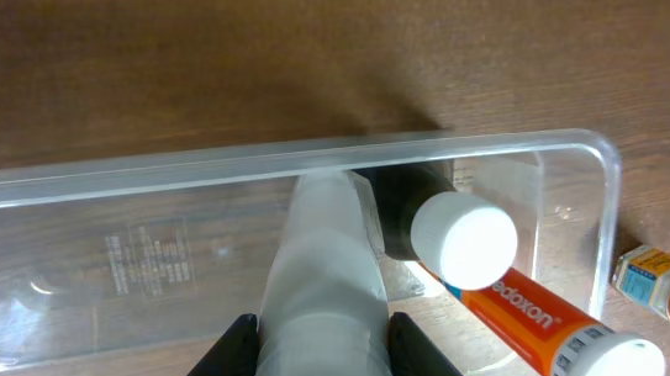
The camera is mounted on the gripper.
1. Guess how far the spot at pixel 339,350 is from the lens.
80 millimeters
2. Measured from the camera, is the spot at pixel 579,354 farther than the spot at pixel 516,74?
no
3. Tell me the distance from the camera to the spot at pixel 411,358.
73 millimeters
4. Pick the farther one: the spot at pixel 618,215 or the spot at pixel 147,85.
the spot at pixel 618,215
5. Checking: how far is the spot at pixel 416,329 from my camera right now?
84 millimeters
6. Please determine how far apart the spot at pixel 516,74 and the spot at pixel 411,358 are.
223 millimeters
